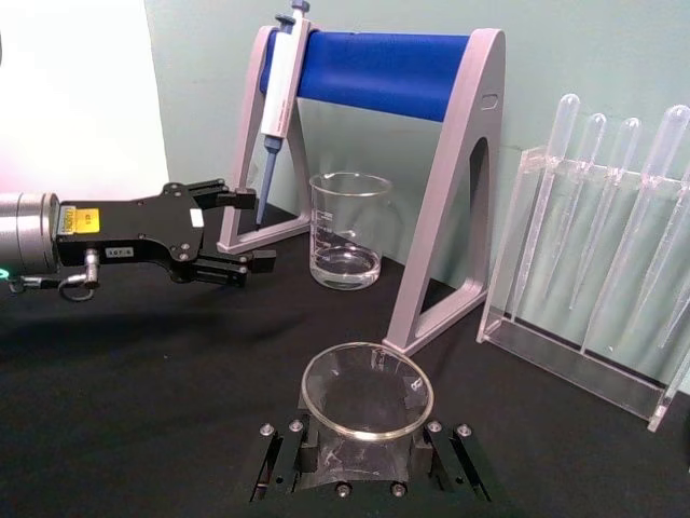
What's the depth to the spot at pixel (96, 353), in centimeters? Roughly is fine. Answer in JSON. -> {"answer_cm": 37}
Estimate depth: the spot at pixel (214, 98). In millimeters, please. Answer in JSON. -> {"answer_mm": 790}
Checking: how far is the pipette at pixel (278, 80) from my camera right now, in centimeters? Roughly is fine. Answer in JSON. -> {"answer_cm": 44}
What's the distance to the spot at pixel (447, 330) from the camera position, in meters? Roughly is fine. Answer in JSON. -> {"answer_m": 0.43}
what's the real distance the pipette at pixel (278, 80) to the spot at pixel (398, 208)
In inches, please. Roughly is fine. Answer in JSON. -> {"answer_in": 8}
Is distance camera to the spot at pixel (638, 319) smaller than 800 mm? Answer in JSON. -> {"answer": true}
